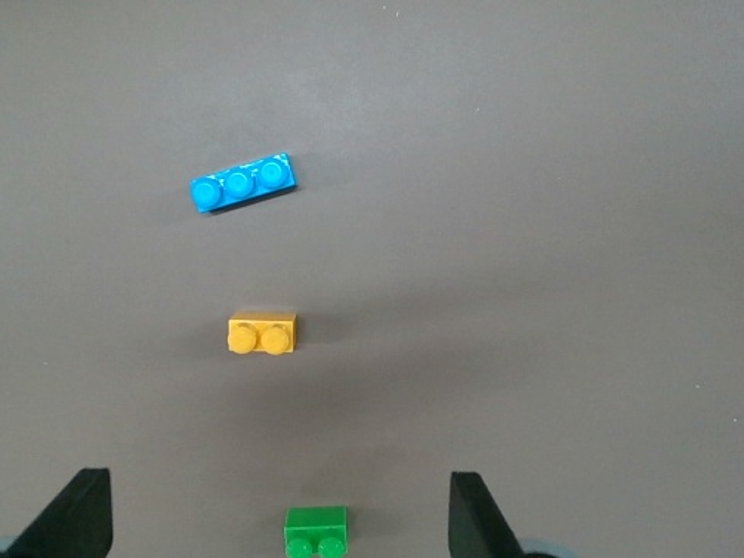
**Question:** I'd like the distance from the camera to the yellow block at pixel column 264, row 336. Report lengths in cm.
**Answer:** 54.2 cm.

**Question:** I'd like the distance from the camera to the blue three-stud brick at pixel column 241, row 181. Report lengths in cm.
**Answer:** 52.2 cm.

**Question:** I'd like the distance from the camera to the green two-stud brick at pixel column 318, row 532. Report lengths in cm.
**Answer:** 57.5 cm.

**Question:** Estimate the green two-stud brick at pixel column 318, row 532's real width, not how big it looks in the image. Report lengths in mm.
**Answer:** 64 mm.

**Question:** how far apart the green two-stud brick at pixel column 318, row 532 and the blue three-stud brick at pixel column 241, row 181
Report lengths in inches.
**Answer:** 14.0 in.

